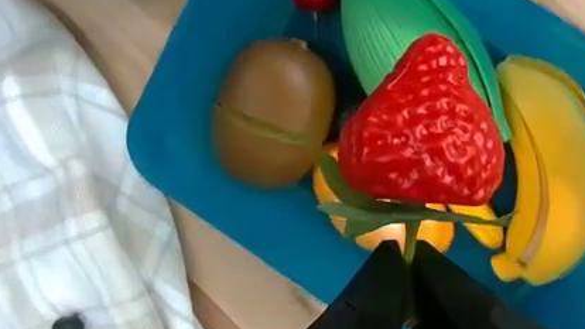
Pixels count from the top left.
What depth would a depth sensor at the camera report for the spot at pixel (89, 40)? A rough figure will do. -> Roughly 10 inches
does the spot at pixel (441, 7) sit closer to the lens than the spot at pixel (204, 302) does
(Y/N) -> Y
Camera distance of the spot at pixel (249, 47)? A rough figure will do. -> Roughly 8 inches
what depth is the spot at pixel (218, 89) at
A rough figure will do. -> Roughly 8 inches
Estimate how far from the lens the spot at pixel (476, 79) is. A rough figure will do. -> Roughly 6 inches
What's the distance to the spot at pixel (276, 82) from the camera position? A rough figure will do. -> Roughly 7 inches
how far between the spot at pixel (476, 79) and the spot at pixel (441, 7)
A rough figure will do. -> Roughly 1 inch
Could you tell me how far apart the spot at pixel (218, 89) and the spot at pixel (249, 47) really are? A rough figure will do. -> Roughly 1 inch
